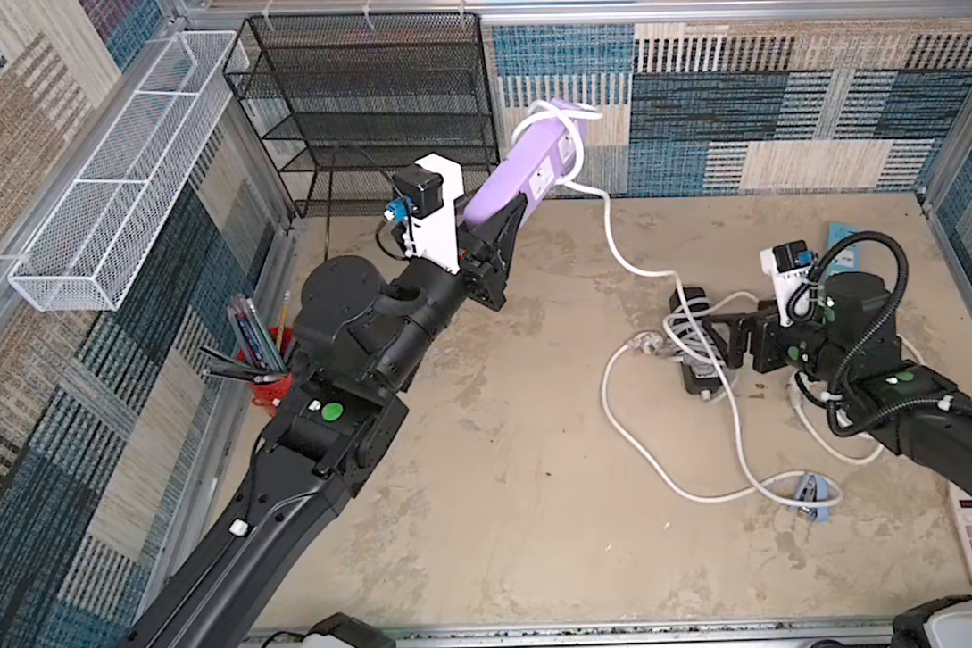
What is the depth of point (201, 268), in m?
1.013
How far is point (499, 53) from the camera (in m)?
1.040
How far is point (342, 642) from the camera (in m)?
0.651
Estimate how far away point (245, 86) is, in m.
0.923
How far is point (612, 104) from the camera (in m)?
1.119
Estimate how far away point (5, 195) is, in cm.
67.0
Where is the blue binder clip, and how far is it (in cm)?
(811, 495), 87.0 cm
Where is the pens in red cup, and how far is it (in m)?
(260, 349), 0.914 m
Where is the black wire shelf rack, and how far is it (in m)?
(328, 93), 1.084 m
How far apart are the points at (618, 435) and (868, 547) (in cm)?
34.4
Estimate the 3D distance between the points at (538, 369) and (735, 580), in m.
0.393
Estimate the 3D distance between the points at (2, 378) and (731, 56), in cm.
99.1
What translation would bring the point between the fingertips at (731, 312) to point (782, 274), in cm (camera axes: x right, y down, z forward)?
3.6, -5.0, -9.8
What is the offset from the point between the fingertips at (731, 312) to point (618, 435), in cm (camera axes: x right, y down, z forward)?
-14.2, 17.2, 6.5
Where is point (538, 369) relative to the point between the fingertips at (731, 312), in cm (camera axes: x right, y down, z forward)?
-25.7, 9.7, 15.7
